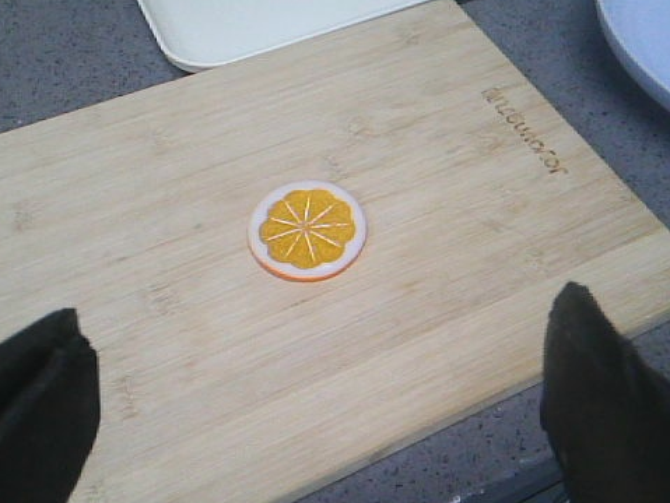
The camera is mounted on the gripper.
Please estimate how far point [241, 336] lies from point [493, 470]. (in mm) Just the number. 118
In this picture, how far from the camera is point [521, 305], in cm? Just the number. 31.1
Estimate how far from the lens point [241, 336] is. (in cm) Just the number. 30.4
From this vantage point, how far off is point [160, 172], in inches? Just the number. 14.0
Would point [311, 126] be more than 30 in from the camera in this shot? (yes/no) No.
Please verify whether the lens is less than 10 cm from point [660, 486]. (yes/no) Yes.
